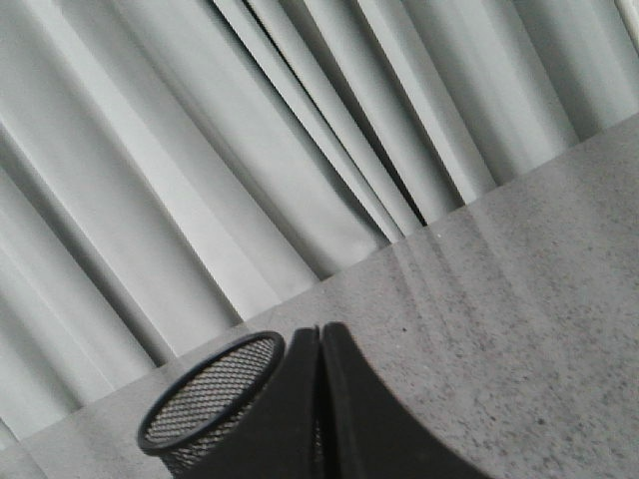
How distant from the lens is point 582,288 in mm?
336

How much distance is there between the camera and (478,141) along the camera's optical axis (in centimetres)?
67.5

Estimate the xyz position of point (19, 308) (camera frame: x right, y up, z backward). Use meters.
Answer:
(-0.469, -0.123, -0.762)

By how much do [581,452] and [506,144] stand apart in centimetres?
51.1

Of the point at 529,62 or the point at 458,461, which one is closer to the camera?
the point at 458,461

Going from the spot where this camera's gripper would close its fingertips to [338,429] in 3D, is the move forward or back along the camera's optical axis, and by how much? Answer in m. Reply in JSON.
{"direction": "back", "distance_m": 0.045}

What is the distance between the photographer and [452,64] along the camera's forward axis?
64.8 cm

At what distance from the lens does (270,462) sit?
0.06 metres

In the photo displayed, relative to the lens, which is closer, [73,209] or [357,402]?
[357,402]

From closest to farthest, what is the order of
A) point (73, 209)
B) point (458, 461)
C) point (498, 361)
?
point (458, 461) < point (498, 361) < point (73, 209)

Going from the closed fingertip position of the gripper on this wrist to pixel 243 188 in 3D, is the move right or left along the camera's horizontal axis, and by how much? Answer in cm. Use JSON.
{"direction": "left", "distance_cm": 11.4}

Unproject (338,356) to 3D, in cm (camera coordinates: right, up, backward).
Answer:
(0.3, -2.5, -9.5)

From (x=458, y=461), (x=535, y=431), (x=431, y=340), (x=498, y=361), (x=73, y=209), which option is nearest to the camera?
(x=458, y=461)

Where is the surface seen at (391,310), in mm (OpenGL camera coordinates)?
(66, -79, -473)

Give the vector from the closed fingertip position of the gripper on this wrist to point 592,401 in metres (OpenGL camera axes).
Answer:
(0.132, -0.053, -0.126)

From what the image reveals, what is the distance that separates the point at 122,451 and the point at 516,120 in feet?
2.01

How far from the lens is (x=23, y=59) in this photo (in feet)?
2.19

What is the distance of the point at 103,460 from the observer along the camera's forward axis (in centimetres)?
51.6

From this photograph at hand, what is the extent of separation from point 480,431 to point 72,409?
2.384ft

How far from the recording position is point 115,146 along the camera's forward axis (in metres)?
0.70

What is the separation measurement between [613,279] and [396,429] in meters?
0.31

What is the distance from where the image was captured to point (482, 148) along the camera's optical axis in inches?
26.65

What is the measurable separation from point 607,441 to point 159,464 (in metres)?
0.36

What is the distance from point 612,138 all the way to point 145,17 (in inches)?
24.33

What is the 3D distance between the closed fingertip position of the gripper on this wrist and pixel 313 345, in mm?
20

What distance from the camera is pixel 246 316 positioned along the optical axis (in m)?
0.72

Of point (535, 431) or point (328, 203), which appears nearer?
point (535, 431)
